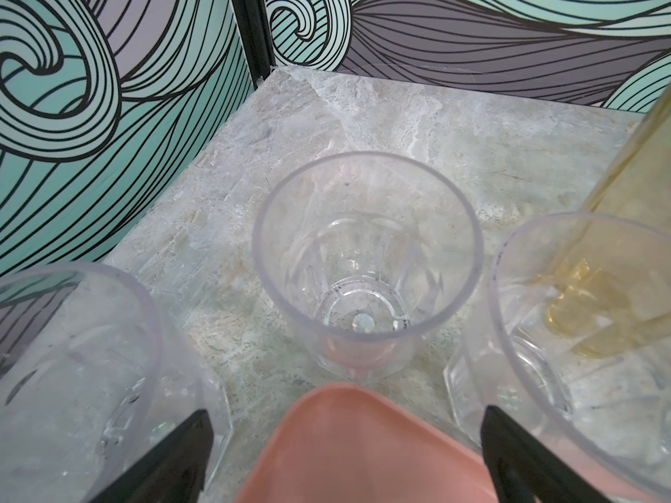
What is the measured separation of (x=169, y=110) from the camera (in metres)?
0.313

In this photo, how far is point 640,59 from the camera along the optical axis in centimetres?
29.3

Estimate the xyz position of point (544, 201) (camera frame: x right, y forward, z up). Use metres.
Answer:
(0.174, 0.227, 0.039)

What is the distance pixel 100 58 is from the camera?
24.4 cm

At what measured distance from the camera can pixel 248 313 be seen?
18.5 cm

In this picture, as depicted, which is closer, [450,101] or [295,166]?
[295,166]

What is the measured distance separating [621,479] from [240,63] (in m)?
0.489

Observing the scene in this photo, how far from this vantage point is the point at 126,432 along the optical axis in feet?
0.492

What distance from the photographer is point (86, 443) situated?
0.489 ft

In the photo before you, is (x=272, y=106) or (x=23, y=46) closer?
(x=23, y=46)

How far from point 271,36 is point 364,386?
44.0 cm

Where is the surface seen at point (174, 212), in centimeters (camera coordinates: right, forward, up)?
(-13.2, 24.0, 3.0)

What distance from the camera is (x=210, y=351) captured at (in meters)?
0.172

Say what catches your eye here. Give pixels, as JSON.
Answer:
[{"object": "clear glass", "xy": [367, 265]}]

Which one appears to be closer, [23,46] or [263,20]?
[23,46]

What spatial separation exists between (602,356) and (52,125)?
399mm

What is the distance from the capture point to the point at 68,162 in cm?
23.6

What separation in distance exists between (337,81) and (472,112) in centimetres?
16.4
